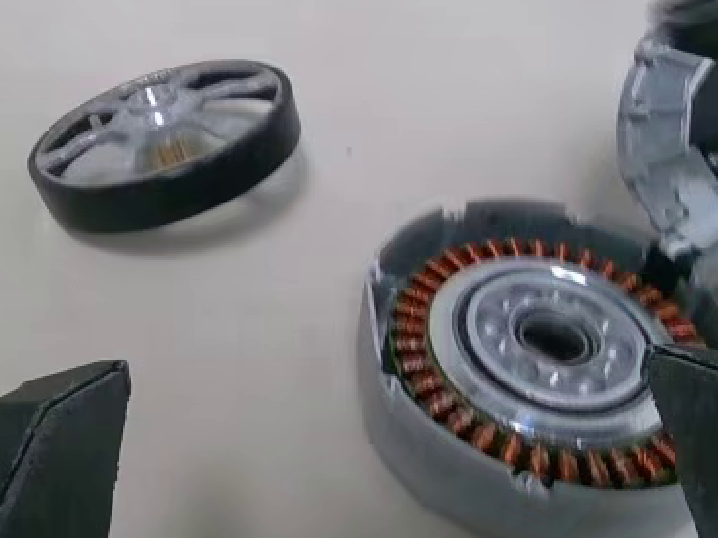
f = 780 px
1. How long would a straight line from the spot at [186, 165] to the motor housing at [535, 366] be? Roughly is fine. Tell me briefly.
Roughly 9 cm in a straight line.
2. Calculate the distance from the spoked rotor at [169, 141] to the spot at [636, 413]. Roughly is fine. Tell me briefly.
Roughly 13 cm in a straight line.
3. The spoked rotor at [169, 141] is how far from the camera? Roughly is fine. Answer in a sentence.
I'd estimate 20 cm.
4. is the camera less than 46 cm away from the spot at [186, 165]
Yes.
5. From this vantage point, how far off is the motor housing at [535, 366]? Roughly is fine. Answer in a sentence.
It's roughly 14 cm from the lens.
